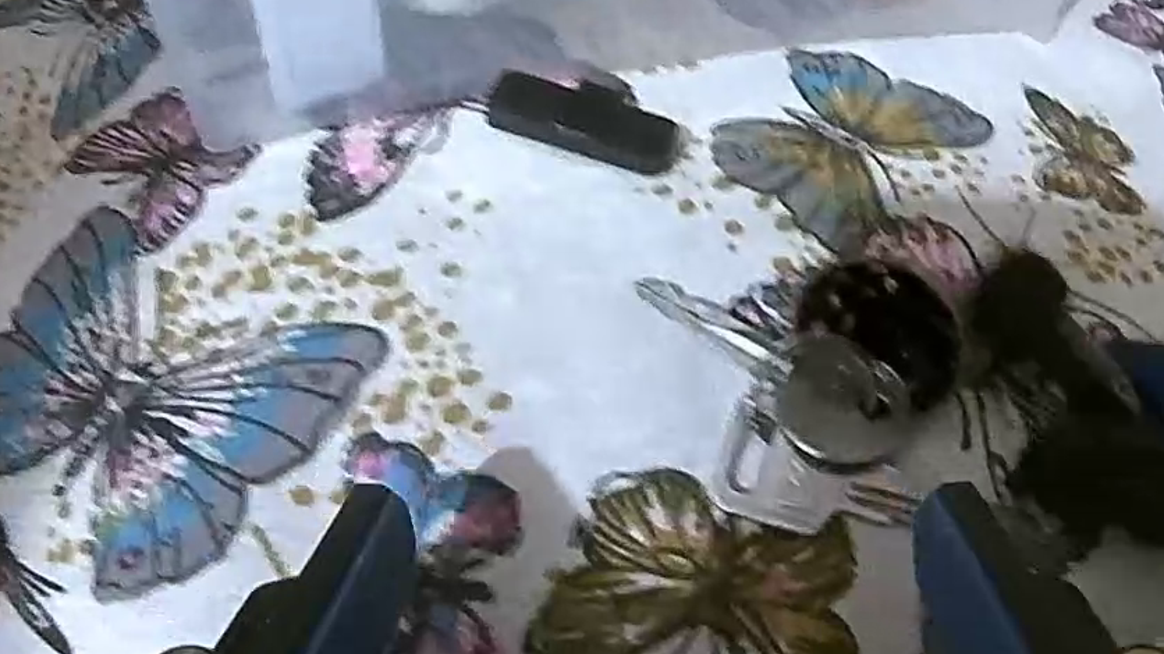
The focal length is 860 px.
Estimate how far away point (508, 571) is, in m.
0.132
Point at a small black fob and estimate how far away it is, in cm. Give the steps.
Position in the image: (584, 124)
Opposite edges: (491, 86), (684, 144)
Apparent size = √((684 − 491)² + (144 − 86)²) = 202 px
Actual size ≈ 4.7 cm
Distance from the camera = focal length × actual size ÷ apparent size = 860 × 4.7 ÷ 202 = 20.0 cm
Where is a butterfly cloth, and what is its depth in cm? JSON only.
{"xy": [528, 270], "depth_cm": 17.1}
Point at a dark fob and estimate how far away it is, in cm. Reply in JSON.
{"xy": [855, 361], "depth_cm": 15.2}
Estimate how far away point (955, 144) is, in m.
0.207
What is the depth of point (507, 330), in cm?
16.2
